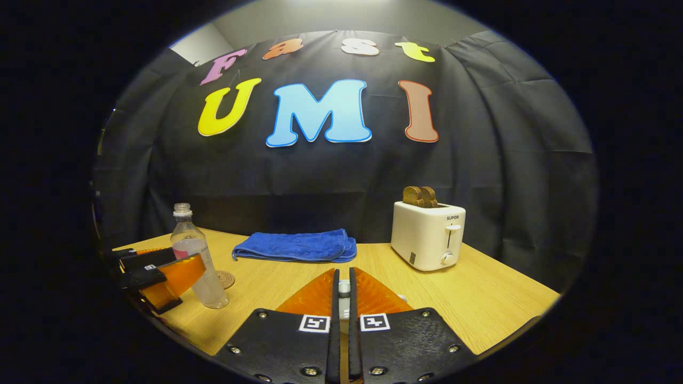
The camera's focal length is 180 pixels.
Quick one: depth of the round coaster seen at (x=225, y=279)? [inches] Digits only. 10.4
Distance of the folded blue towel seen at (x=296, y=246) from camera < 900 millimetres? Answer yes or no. yes
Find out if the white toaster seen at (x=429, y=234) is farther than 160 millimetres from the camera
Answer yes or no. yes
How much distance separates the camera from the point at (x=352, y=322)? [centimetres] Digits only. 6.5
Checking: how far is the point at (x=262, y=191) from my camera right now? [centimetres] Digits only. 53.8
